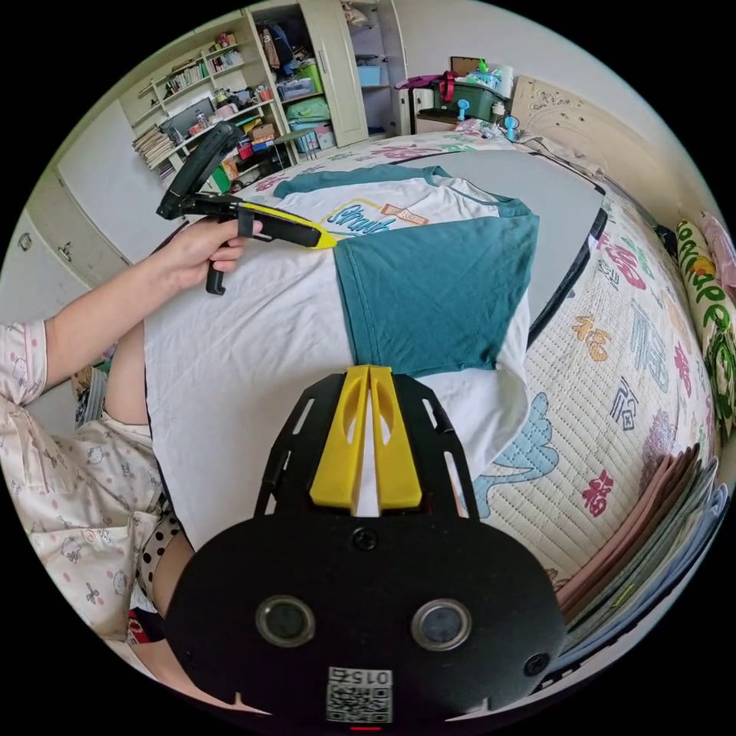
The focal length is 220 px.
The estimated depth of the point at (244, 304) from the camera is 27 centimetres.
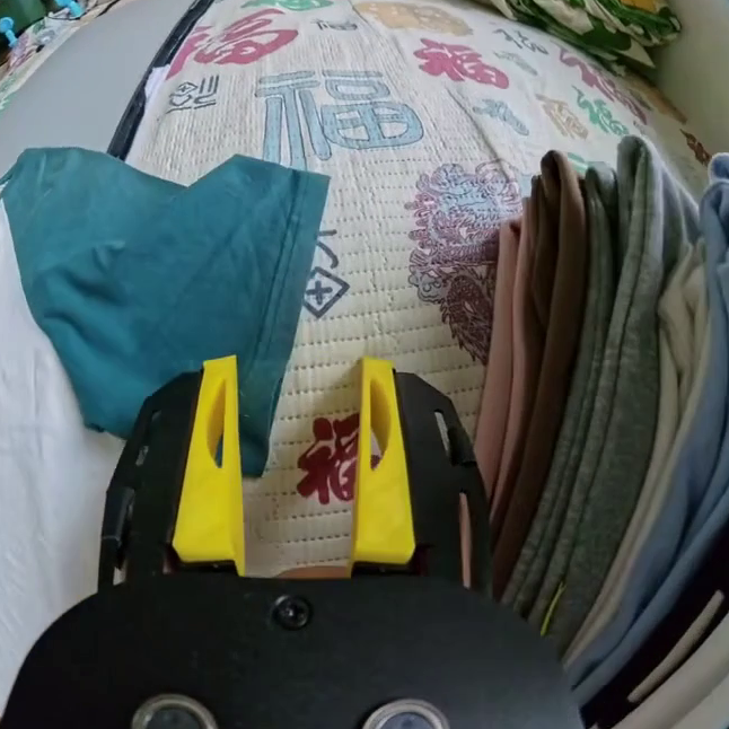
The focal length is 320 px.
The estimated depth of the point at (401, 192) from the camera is 24 centimetres.
